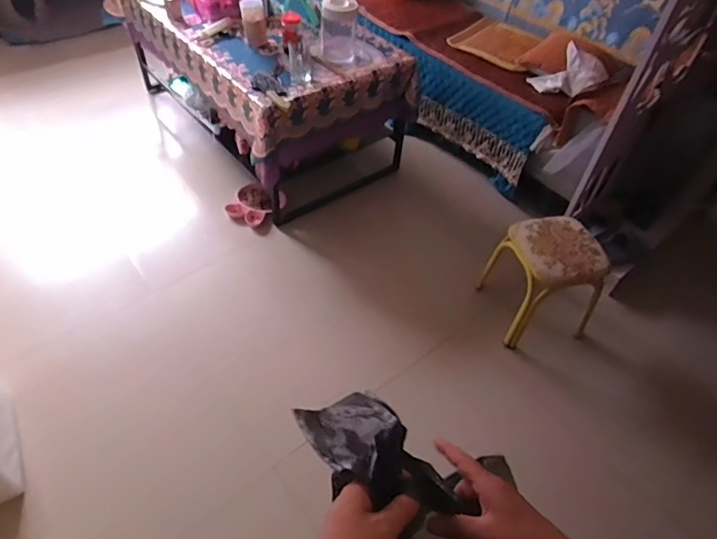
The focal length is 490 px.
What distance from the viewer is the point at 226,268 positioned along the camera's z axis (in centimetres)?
191.0

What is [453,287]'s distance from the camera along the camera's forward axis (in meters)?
1.93

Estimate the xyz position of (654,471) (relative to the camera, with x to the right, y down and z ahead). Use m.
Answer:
(0.957, 0.651, 1.583)

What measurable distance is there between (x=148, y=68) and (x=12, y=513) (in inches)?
77.92

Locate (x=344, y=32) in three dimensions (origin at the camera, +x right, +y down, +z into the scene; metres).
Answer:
(-0.055, -0.905, 1.877)

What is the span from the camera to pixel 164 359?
5.619 ft

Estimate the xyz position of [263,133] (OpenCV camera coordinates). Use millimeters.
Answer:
(-318, -455, 1648)

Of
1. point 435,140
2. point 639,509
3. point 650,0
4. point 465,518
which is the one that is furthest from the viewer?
point 435,140

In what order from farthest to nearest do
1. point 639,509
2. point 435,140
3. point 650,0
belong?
point 435,140, point 650,0, point 639,509

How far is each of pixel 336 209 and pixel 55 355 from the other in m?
1.16

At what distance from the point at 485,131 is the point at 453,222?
1.383 ft

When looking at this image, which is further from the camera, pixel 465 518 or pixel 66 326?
pixel 66 326

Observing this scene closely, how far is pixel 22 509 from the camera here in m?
1.29

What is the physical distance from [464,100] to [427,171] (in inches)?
14.08

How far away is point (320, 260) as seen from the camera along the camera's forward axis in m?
2.01

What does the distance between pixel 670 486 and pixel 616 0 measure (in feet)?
6.20

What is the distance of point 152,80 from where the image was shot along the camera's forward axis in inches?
96.72

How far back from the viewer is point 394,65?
6.004 feet

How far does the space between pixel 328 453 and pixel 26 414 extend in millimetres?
1345

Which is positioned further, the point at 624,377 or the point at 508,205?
the point at 508,205

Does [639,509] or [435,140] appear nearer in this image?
[639,509]

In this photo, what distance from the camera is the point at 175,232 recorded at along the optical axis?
1.91 metres

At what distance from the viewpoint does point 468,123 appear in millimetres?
2208
